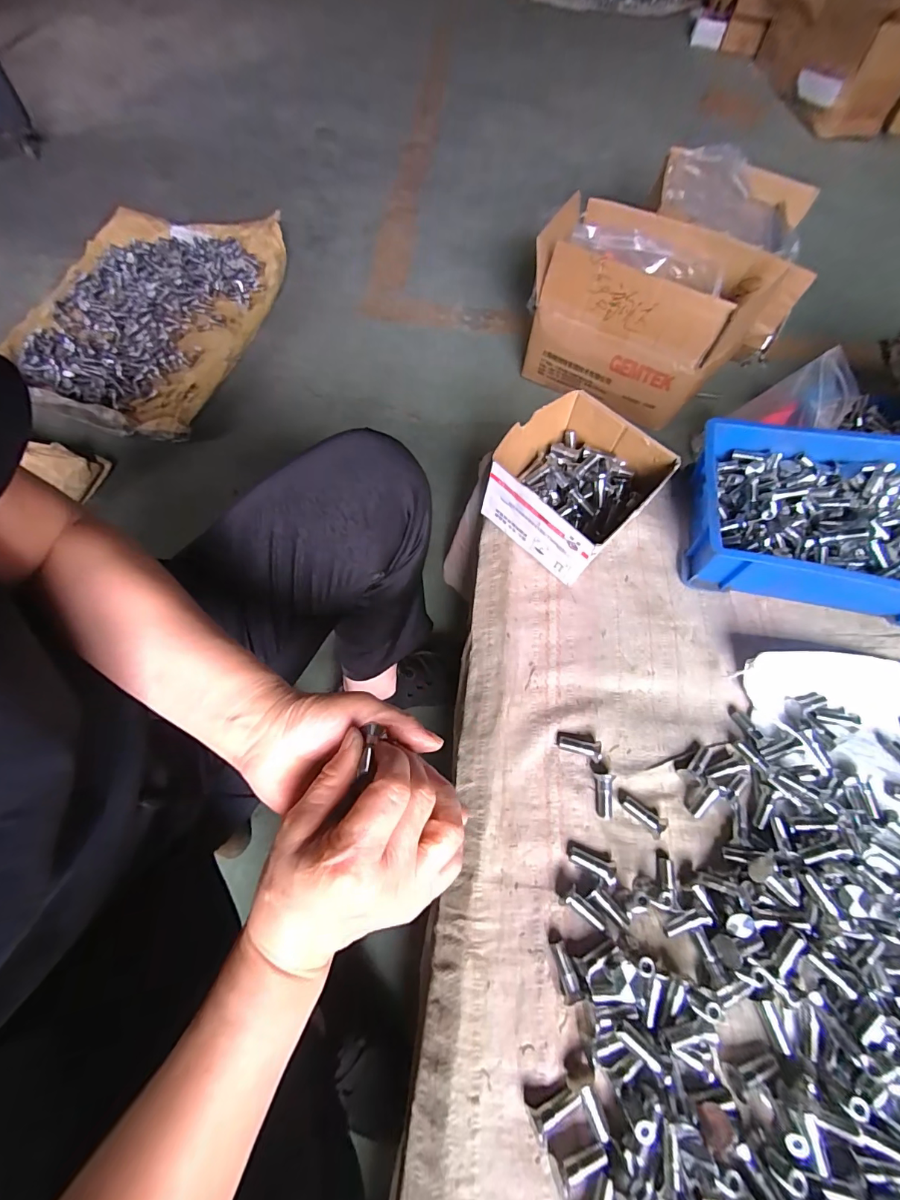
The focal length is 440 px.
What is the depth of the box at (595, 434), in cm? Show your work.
Endpoints: (624, 418), (516, 544)
Actual span ≈ 17.5 cm
Span in pixels = √((624 - 516)² + (544 - 418)²) = 166 px
Depth = focal length × actual span / span in pixels = 440 × 17.5 / 166 = 46.4 cm
